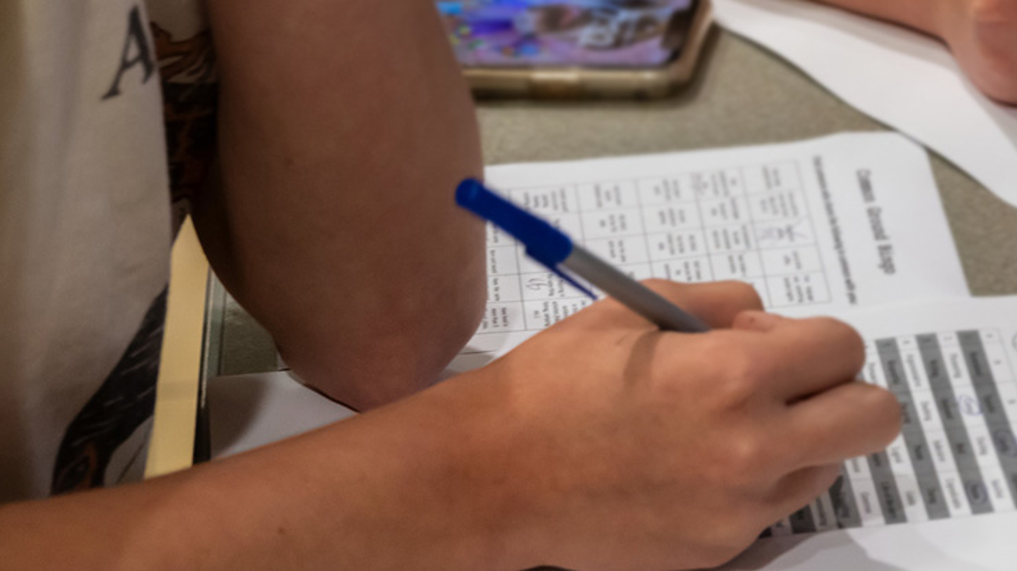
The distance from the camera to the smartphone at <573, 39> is 70.1 centimetres.
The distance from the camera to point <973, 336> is 57.1 centimetres.
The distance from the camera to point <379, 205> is 56.8 centimetres.
